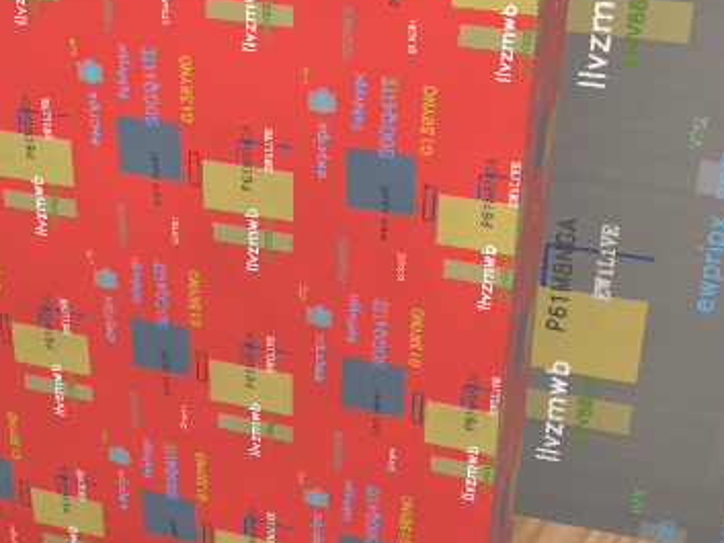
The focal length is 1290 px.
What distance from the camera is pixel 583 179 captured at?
329 mm

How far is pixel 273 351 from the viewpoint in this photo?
0.292m

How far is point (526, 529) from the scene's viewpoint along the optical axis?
38.4cm

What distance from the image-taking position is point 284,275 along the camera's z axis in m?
0.281

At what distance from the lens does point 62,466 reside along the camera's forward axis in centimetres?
32.8

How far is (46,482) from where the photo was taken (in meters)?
0.332

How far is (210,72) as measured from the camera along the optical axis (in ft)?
0.856

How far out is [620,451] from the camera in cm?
36.8
